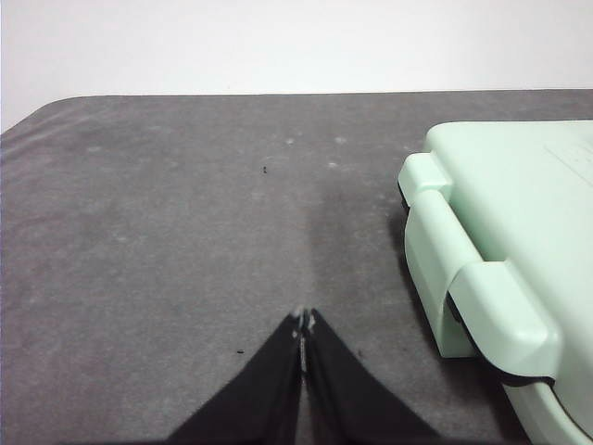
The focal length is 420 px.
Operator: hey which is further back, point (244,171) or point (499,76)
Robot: Point (499,76)
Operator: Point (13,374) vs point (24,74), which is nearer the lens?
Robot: Point (13,374)
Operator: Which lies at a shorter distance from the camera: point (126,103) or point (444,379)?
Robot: Point (444,379)
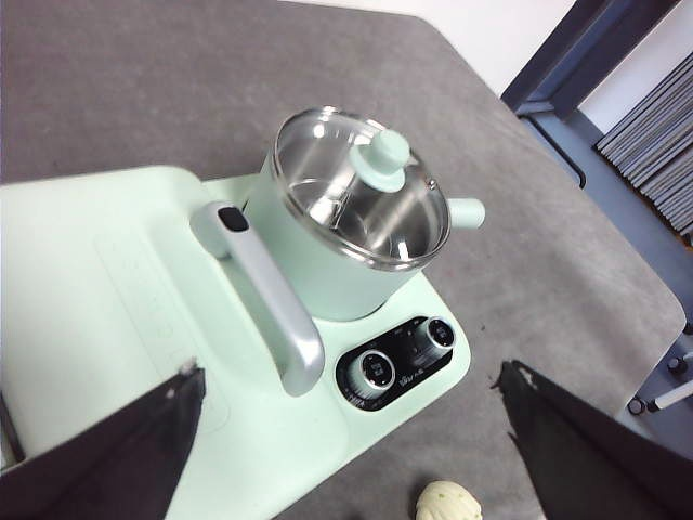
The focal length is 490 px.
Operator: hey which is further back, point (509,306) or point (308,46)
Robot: Point (308,46)
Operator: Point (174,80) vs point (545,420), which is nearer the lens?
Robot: Point (545,420)
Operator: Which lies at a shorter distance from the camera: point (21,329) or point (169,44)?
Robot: Point (21,329)
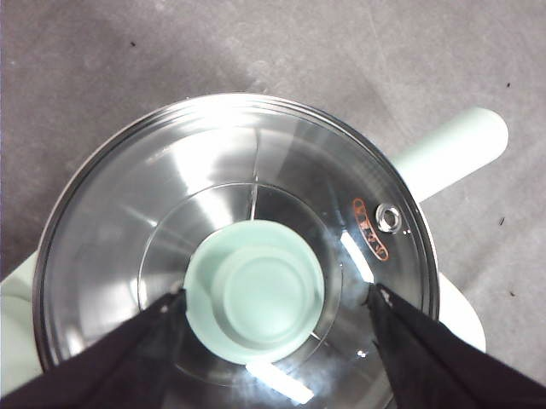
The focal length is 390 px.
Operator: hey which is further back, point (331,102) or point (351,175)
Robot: Point (331,102)
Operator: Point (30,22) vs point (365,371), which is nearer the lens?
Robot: Point (365,371)
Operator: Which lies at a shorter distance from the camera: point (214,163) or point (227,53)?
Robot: Point (214,163)
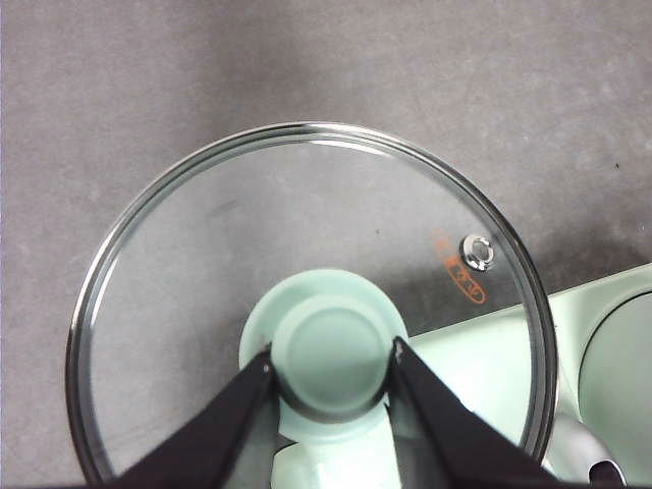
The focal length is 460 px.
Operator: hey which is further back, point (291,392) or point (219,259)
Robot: Point (219,259)
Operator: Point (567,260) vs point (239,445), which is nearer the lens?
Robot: Point (239,445)
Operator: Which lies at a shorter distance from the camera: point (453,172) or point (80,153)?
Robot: Point (453,172)
